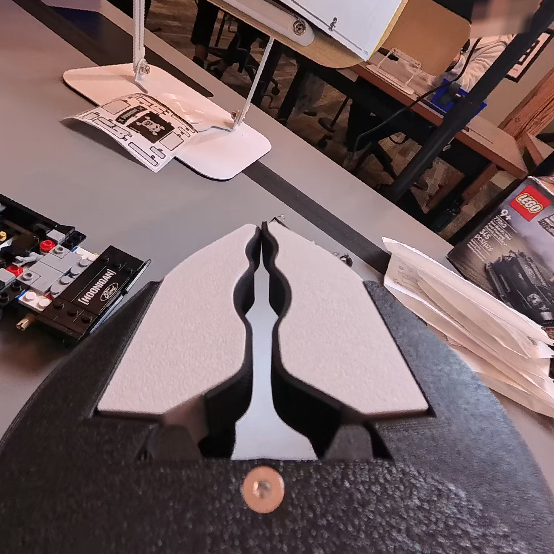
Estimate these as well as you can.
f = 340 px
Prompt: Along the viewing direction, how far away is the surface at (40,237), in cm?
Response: roughly 20.1 centimetres

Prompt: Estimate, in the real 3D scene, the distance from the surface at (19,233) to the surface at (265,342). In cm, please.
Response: roughly 17.8 centimetres

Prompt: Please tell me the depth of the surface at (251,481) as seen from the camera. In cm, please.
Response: roughly 5.4 centimetres

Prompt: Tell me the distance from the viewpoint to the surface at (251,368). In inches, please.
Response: roughly 3.0 inches

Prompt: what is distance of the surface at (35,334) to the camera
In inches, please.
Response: roughly 7.5 inches

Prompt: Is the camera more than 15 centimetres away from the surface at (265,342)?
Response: yes

